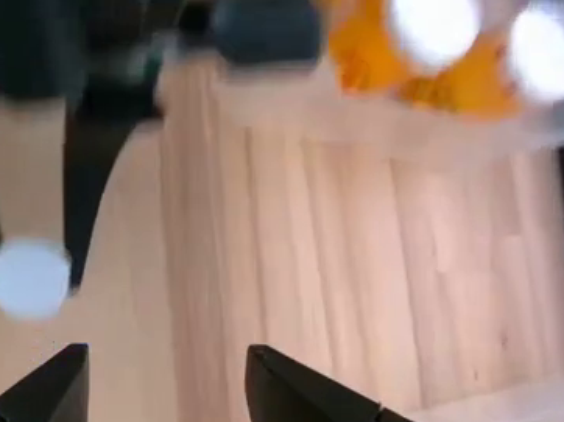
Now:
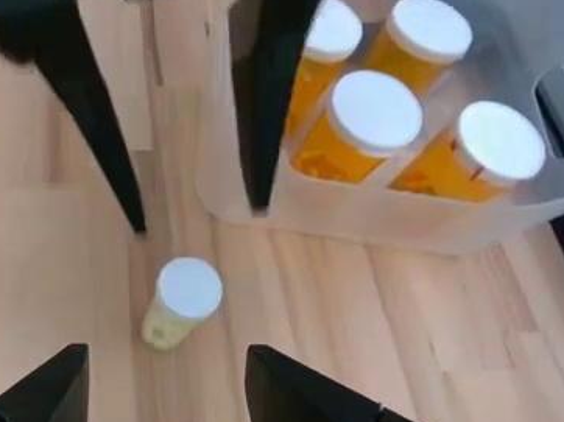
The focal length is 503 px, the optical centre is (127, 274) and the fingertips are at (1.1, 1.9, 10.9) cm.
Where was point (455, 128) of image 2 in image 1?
[504, 34]
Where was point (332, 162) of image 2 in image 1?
[372, 68]
